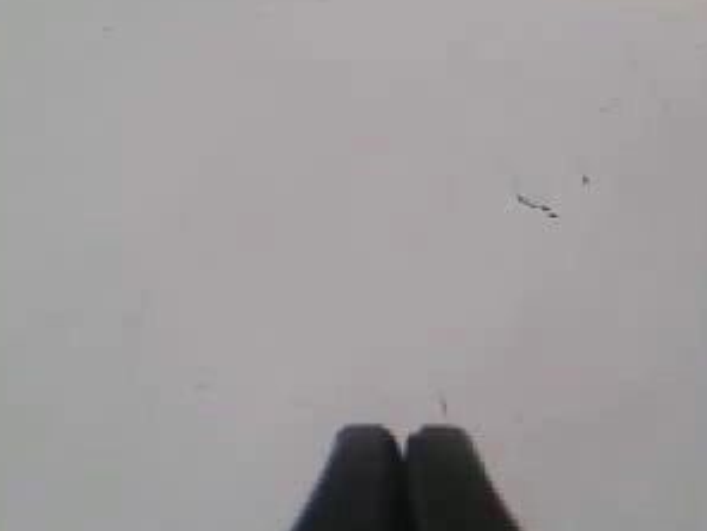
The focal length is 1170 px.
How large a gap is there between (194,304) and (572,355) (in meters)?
0.070

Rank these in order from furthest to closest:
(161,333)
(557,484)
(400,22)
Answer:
(400,22) > (161,333) > (557,484)

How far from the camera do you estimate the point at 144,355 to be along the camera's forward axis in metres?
0.215

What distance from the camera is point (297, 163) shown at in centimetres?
23.8

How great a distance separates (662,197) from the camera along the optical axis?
0.709 feet

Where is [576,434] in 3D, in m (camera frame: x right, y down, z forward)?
(0.036, 0.027, 0.190)

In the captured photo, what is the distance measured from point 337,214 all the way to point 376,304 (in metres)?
0.024

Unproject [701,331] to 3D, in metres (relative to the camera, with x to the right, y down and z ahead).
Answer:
(0.058, 0.011, 0.197)

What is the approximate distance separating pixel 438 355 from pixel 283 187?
0.052 meters

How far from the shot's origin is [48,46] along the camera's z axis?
276 mm

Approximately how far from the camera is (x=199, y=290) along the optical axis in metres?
0.222

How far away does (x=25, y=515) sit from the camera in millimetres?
199

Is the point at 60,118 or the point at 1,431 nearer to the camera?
the point at 1,431

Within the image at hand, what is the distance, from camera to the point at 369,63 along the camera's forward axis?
0.253 m

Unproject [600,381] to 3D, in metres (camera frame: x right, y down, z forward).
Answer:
(0.041, 0.019, 0.195)

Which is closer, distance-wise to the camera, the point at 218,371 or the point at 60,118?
the point at 218,371

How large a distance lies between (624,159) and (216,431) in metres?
0.092

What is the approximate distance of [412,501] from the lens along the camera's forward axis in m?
0.099

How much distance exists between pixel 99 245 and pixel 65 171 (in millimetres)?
24

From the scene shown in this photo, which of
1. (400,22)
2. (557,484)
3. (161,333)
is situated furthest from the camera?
(400,22)

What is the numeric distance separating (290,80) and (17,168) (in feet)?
0.200

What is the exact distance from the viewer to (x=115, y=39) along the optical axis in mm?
274

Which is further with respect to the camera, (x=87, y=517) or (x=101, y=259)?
(x=101, y=259)
